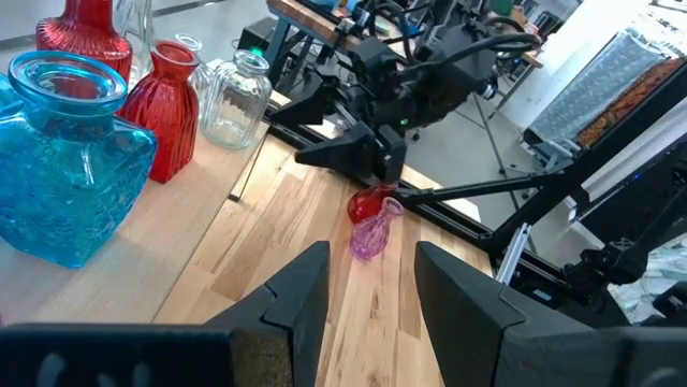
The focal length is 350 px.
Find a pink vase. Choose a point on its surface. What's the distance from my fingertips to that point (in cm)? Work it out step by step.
Where the fingertips would meet: at (377, 257), depth ≈ 11.0 cm
Pink vase: at (373, 229), depth ≈ 55.7 cm
Ahead = object depth − fingertip depth = 55.7 − 11.0 = 44.7 cm
Right of the fingertips ≈ 3.3 cm
Down from the fingertips ≈ 3.3 cm
Straight-line distance = √(ahead² + right² + down²) = √(44.7² + 3.3² + 3.3²) = 44.9 cm
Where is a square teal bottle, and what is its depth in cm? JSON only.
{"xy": [77, 155], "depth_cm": 18.0}
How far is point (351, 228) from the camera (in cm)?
63.0
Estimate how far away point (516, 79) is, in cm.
536.1
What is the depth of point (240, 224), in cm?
51.7
